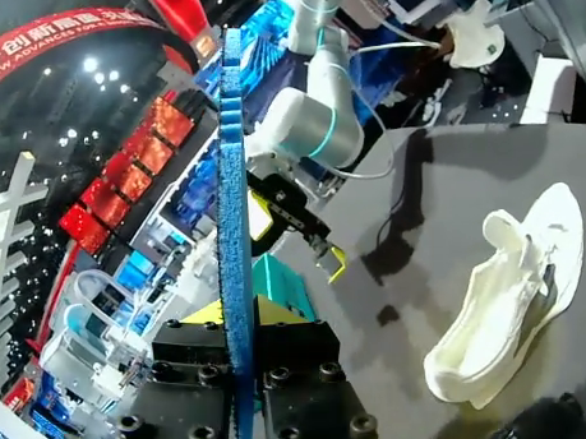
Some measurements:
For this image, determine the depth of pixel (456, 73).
I'd estimate 85.6 in.
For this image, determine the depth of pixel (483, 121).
I'd estimate 59.6 in.
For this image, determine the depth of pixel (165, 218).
I'd estimate 238.1 in.
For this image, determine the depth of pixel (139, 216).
I'd estimate 233.4 in.
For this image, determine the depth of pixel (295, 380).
I'd estimate 2.6 in.
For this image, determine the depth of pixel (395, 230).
I'd estimate 23.4 in.
